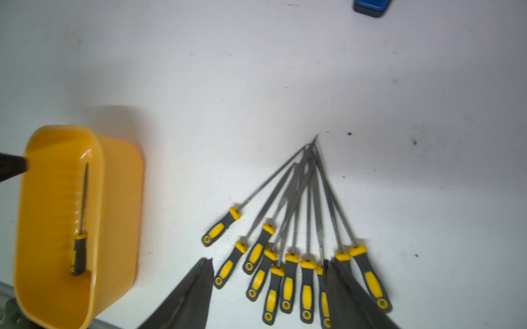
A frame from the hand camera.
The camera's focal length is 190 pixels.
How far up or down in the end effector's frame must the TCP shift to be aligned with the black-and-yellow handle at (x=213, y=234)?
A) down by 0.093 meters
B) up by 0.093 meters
A)
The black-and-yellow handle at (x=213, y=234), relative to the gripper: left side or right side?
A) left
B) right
A)
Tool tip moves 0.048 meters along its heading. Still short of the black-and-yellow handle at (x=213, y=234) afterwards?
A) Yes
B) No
A)
